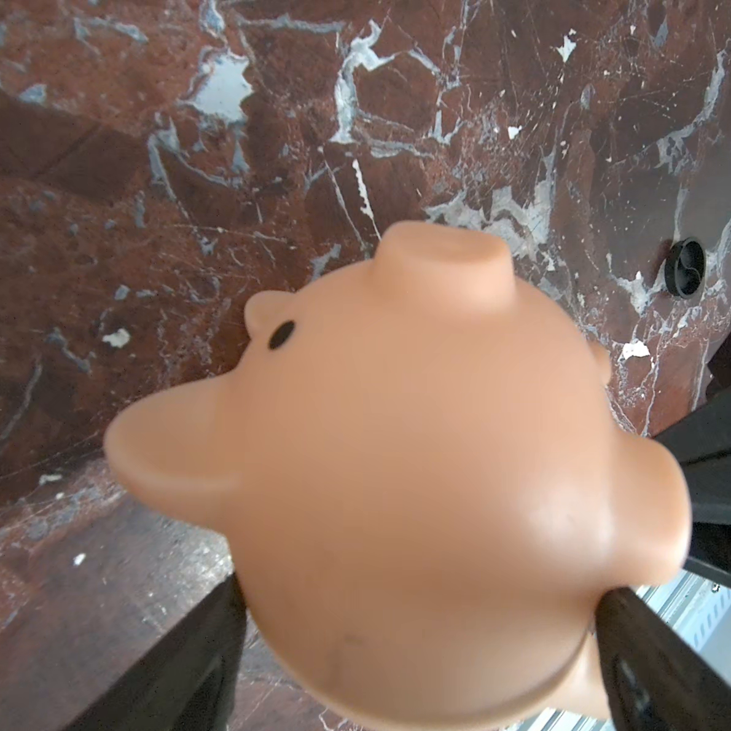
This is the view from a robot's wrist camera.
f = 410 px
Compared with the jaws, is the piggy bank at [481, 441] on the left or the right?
right
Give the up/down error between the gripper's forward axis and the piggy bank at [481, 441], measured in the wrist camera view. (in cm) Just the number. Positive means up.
4.5
